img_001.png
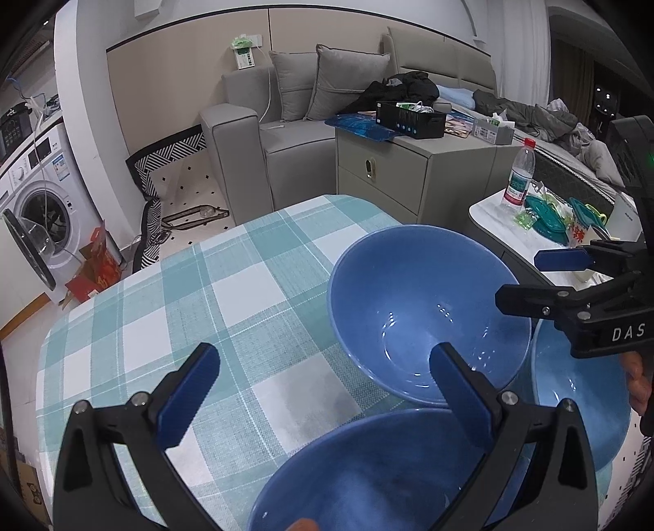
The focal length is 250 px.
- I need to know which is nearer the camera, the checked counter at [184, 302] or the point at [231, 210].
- The checked counter at [184, 302].
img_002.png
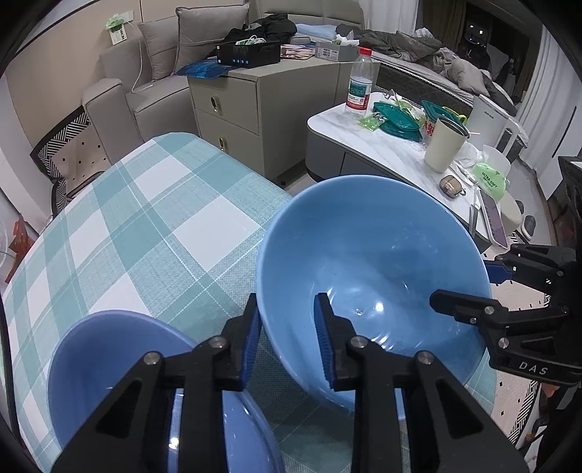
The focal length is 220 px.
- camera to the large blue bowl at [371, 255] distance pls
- 18.9 cm.
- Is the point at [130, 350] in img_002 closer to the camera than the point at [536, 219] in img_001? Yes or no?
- Yes.
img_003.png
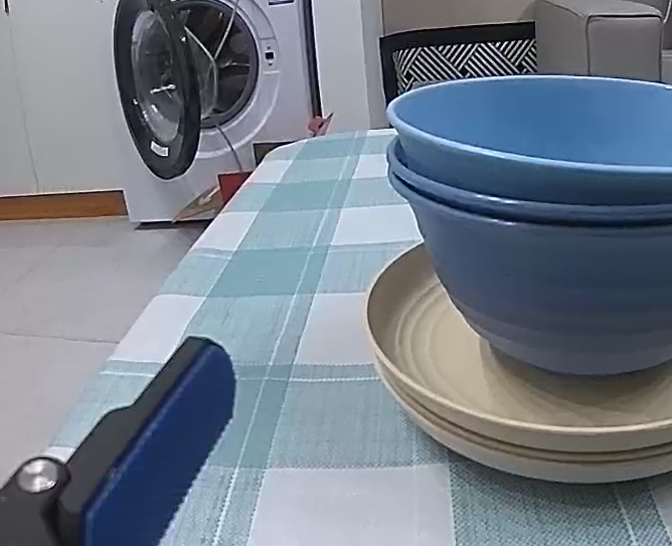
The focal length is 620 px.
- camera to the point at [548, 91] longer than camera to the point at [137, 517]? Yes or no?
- Yes.
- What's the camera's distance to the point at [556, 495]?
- 21.2 cm.
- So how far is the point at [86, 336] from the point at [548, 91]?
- 122.8 cm.
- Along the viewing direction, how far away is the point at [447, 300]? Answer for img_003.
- 31.5 cm.
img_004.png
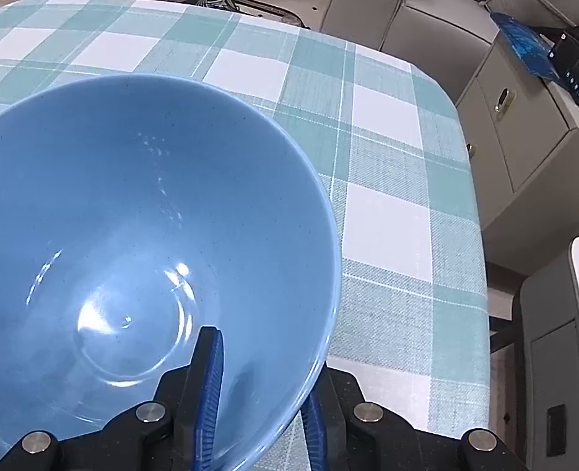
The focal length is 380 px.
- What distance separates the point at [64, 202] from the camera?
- 15.5 cm.
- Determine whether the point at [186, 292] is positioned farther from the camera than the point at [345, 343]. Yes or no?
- No.
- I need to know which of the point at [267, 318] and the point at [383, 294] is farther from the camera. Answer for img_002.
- The point at [383, 294].
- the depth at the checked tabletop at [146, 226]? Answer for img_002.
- 23.6 cm.
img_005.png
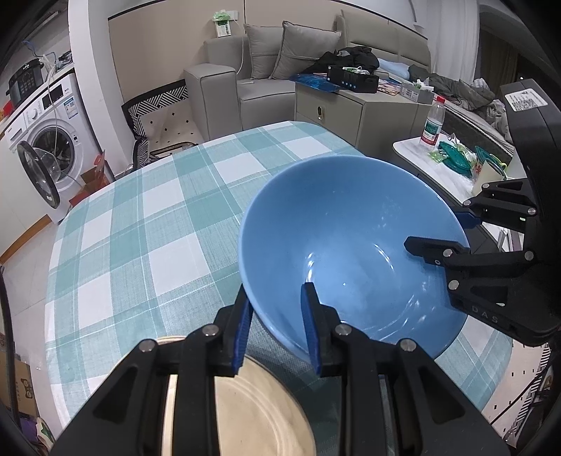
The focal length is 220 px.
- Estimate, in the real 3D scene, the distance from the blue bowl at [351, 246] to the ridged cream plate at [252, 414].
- 18.2 cm.
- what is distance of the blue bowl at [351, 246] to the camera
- 19.8 cm.
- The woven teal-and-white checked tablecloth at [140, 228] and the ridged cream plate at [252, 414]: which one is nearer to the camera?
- The ridged cream plate.
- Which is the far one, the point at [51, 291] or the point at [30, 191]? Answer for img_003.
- The point at [30, 191].
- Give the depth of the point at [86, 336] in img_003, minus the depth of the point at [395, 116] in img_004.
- 91.6 cm.
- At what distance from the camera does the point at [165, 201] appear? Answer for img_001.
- 143.9 cm.
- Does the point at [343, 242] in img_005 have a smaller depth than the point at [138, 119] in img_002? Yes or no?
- Yes.
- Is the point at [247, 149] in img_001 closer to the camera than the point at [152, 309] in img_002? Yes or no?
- No.
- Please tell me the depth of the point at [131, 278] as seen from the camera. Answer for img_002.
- 19.9 cm.
